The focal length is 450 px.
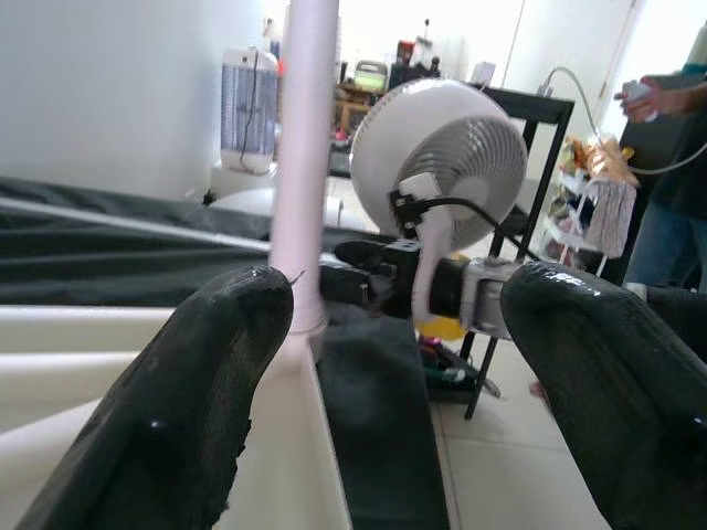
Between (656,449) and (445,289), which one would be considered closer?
(656,449)

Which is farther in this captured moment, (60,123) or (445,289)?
(60,123)

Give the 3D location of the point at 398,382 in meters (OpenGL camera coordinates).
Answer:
(0.033, -0.094, -0.351)

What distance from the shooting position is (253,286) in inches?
3.35

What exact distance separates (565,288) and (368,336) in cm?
32.9

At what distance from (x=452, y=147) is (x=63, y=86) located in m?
0.740

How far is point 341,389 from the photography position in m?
0.333

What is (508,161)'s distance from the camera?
525mm

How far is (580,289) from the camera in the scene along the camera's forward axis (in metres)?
0.077

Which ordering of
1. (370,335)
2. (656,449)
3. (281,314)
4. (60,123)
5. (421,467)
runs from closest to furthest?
(656,449), (281,314), (421,467), (370,335), (60,123)

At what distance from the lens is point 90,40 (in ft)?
2.815

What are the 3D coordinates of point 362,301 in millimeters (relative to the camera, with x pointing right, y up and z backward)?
(5, -29, -332)

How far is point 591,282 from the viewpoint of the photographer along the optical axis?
7.9 centimetres

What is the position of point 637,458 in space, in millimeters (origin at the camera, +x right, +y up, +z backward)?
(39, -27, -62)

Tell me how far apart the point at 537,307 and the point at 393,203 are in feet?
0.864

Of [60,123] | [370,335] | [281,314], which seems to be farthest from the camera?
[60,123]

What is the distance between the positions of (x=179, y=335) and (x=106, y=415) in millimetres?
14

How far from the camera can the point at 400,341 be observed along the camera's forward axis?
0.402 m

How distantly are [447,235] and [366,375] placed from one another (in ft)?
0.412

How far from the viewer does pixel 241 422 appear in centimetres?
7.7

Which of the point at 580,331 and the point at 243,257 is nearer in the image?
the point at 580,331

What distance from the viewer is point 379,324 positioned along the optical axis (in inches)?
16.67
